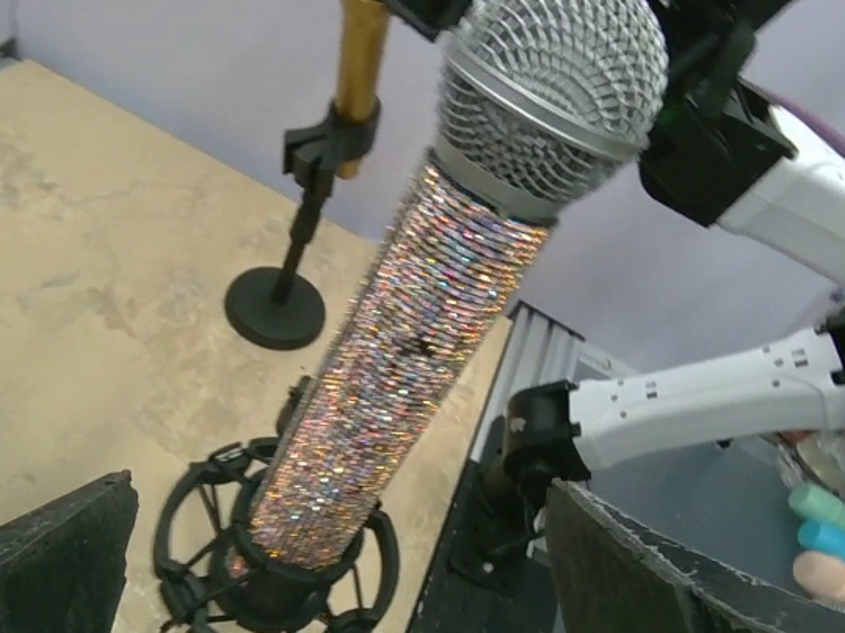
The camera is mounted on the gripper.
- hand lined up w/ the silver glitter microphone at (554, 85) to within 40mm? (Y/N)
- N
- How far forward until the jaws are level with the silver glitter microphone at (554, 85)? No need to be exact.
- about 6cm
